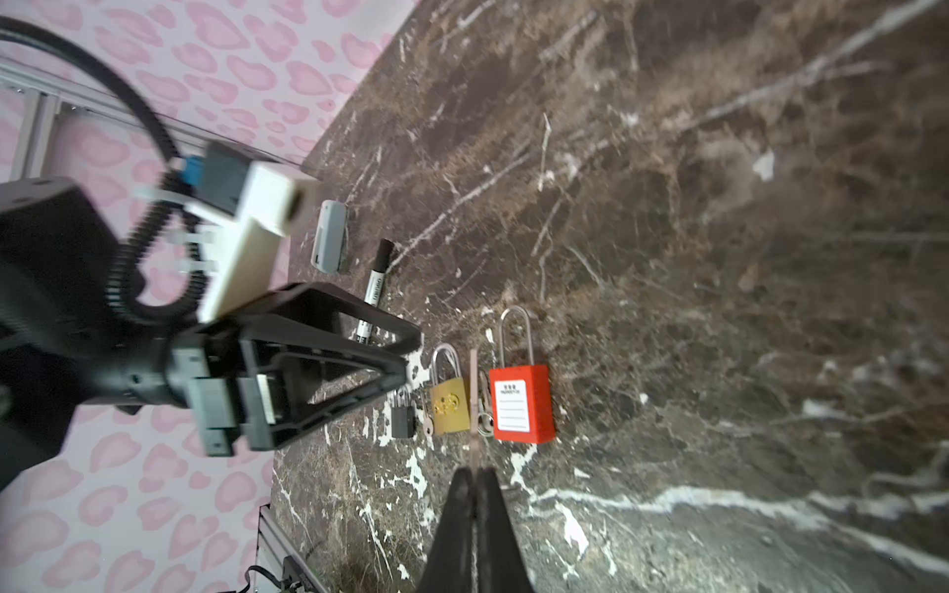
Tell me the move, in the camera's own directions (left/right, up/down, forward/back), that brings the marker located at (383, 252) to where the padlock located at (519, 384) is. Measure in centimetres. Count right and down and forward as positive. (+13.8, +10.5, -18.2)
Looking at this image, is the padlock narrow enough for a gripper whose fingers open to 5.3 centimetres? Yes
